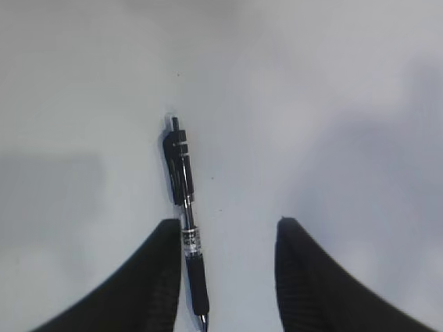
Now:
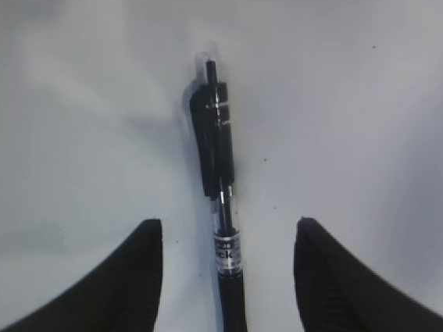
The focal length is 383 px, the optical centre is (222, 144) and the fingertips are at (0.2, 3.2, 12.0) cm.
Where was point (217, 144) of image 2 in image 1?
[181, 168]
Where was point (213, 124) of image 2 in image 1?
[178, 155]
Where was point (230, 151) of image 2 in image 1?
[190, 172]
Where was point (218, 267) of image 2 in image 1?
[185, 251]
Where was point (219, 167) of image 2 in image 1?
[183, 183]
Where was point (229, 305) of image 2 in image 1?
[194, 278]
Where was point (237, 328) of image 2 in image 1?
[201, 294]
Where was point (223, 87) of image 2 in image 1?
[183, 132]
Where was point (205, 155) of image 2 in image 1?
[173, 175]
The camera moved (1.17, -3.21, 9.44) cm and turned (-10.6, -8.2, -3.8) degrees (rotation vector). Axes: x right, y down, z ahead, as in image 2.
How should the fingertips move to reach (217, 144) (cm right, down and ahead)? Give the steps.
In image 1: (181, 168)
Lens distortion: small
Without the rotation = (181, 168) rotated by (10.6, 8.2, 3.8) degrees = (237, 96)
Parallax in y = 96 - 144 = -48 px
Pixels from centre = 96 - 144 = -48 px
Depth = (focal length * move down - pixels from centre * move ahead) / parallax = (383 * (-3.21) - (-48) * 9.44) / (-48) = (-1229.43 - (-453.12)) / (-48) = -776.31 / (-48) = 16.2 cm
Right of the camera = (x - centre x) * depth / focal length = (217 - 222) * 16.2 / 383 = -0.2 cm
Down from the camera = (y - centre y) * depth / focal length = (144 - 144) * 16.2 / 383 = 0.0 cm
Offset = (right, down, depth) - fingertips = (-0.2, 0.0, 16.2) - (0.2, 3.2, 12.0) = (-0.4, -3.2, 4.2) cm
Between the fingers? no
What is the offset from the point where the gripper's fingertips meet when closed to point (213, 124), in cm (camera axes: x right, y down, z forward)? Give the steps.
In image 1: (178, 155)
Lens distortion: small
Without the rotation = (178, 155) rotated by (10.6, 8.2, 3.8) degrees = (235, 83)
Parallax in y = 83 - 124 = -41 px
Pixels from centre = 83 - 144 = -61 px
Depth = (focal length * move down - pixels from centre * move ahead) / parallax = (383 * (-3.21) - (-61) * 9.44) / (-41) = (-1229.43 - (-575.84)) / (-41) = -653.59 / (-41) = 15.9 cm
Right of the camera = (x - centre x) * depth / focal length = (213 - 222) * 15.9 / 383 = -0.4 cm
Down from the camera = (y - centre y) * depth / focal length = (124 - 144) * 15.9 / 383 = -0.8 cm
Offset = (right, down, depth) - fingertips = (-0.4, -0.8, 15.9) - (0.2, 3.2, 12.0) = (-0.6, -4.0, 3.9) cm
Between the fingers? no
